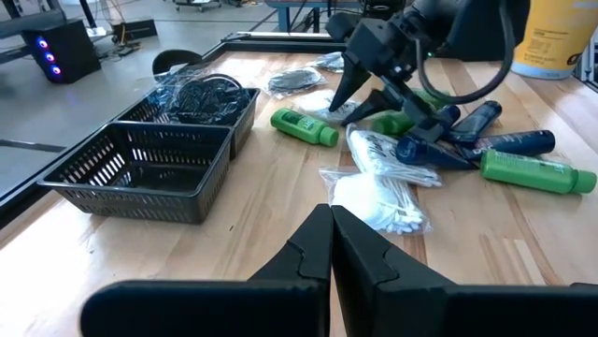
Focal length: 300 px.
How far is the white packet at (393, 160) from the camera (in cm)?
33.1
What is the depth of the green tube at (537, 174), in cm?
33.1
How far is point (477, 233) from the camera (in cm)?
28.5
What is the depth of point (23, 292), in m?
0.25
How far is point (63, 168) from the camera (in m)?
0.30
